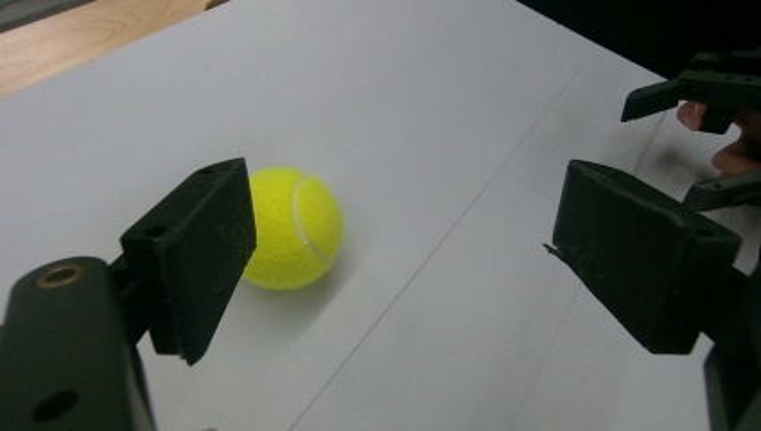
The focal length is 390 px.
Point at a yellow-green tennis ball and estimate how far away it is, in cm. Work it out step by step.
Position in the image: (297, 211)
Opposite edges: (291, 287), (298, 171)
Apparent size = √((298 - 291)² + (287 - 171)²) = 116 px
Physical size ≈ 6.0 cm
Distance from the camera = focal length · physical size / apparent size = 390 · 6.0 / 116 = 20.2 cm
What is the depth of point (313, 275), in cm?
20.3
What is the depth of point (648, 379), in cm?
24.0
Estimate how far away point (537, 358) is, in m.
0.235
